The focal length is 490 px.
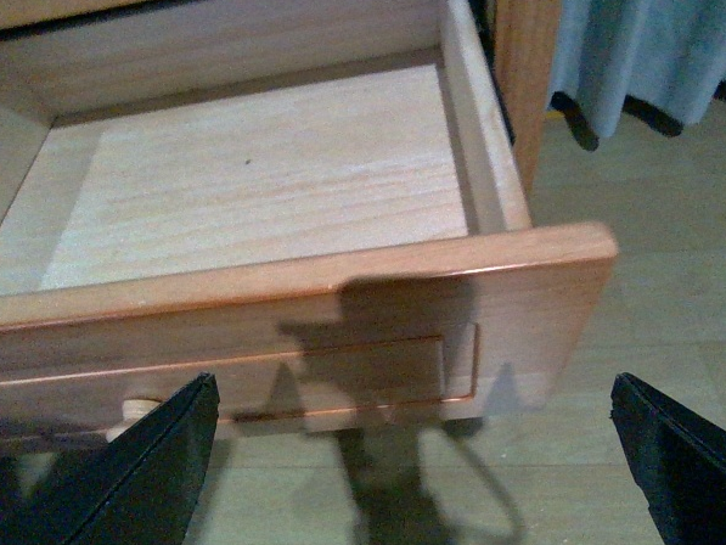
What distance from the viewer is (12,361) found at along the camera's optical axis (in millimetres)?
181

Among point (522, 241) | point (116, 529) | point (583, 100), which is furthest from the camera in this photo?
point (583, 100)

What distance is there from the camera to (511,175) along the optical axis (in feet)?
0.672

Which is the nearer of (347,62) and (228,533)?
(347,62)

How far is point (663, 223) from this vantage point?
636 millimetres

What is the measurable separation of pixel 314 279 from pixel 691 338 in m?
0.555

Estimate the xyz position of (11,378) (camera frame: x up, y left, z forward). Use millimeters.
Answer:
(-42, 140, 193)

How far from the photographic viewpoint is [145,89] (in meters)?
0.406

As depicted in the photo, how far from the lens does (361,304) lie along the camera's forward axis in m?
0.154

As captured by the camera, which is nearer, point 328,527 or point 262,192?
point 262,192

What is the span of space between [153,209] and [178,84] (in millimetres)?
129

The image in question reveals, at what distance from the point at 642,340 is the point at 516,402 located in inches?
15.79

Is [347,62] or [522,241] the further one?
[347,62]

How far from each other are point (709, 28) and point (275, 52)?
0.546m

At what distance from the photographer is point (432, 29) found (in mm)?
373

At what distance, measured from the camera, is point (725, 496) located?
7.1cm

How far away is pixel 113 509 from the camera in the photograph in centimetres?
6.6

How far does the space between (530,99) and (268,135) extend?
0.187m

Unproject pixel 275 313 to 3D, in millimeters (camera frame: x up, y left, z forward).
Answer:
(-13, 28, 157)

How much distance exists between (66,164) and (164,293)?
30.4cm

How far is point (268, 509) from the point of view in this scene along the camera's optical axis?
20.53 inches

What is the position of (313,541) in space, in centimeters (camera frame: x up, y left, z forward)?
(-28.1, 5.2, 49.8)

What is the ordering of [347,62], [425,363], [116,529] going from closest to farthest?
[116,529] → [425,363] → [347,62]
